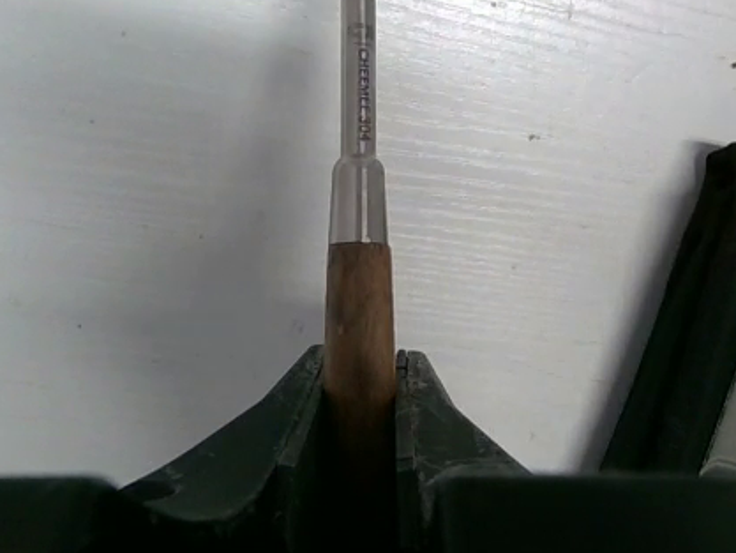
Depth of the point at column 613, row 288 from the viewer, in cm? 18.4 cm from the camera.
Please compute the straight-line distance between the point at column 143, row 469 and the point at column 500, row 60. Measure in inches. I get 5.5 in.
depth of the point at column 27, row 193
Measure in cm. It's about 15.8 cm away.
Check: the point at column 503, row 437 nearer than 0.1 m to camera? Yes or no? No.
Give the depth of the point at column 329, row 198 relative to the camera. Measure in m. Approximately 0.166 m.
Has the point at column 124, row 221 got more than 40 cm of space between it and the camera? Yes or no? No.
